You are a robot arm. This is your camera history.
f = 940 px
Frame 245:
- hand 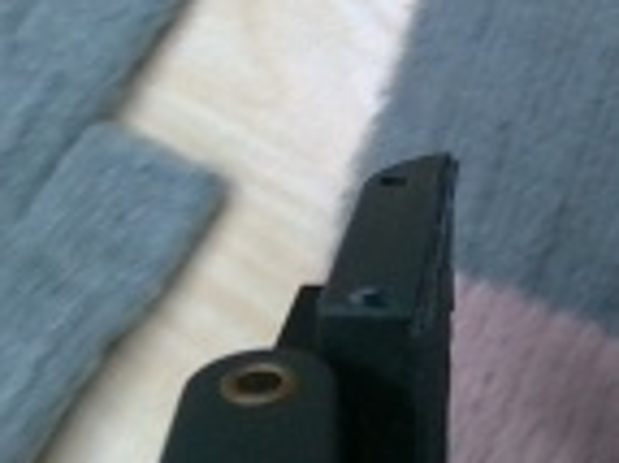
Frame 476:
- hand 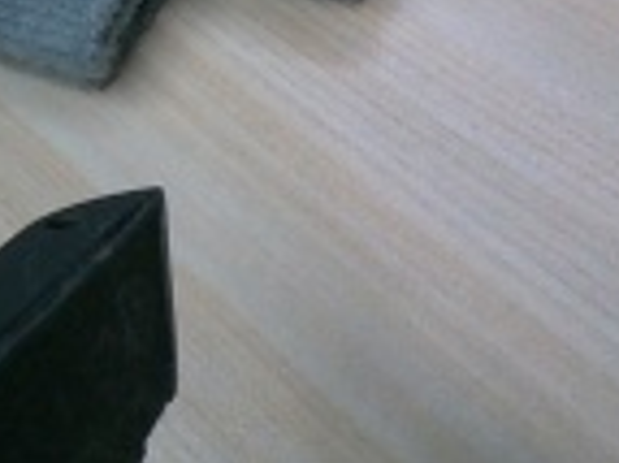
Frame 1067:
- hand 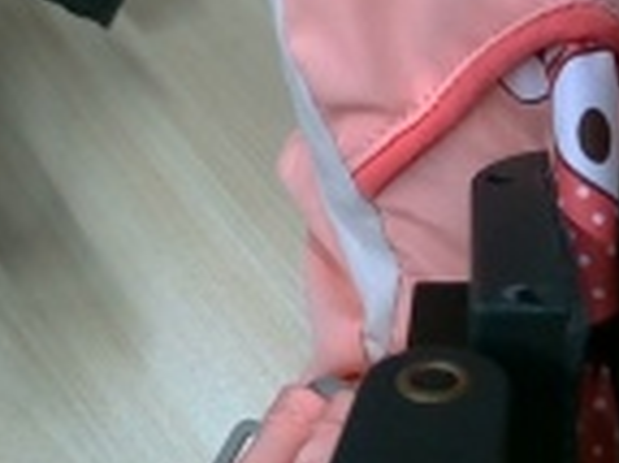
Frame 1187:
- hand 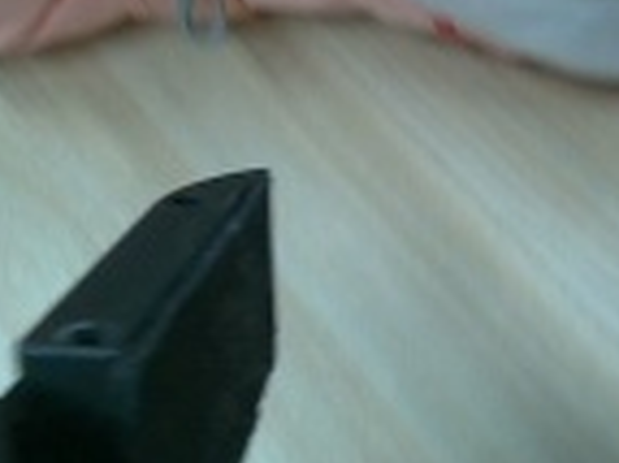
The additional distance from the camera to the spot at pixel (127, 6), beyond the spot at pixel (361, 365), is 2.9 centimeters.
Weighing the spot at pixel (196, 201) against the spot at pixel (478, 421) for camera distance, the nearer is the spot at pixel (196, 201).
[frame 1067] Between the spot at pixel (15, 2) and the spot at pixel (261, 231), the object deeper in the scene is the spot at pixel (15, 2).
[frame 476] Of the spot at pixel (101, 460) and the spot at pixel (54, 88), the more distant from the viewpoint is the spot at pixel (54, 88).
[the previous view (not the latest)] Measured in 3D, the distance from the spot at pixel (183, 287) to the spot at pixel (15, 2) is 12.4 centimeters.
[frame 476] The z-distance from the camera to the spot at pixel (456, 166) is 14.7 centimeters.
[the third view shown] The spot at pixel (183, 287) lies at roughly 23.7 centimeters from the camera.
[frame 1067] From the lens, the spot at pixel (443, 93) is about 10.3 centimeters away.
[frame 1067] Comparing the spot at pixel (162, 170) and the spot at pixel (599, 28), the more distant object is the spot at pixel (162, 170).
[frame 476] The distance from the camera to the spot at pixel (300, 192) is 15.3 centimeters.
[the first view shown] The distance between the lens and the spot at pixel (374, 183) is 9.7 centimeters.
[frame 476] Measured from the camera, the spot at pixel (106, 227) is 8.6 centimeters away.
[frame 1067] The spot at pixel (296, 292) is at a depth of 22.1 centimeters.
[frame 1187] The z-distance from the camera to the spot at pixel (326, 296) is 15.1 centimeters.
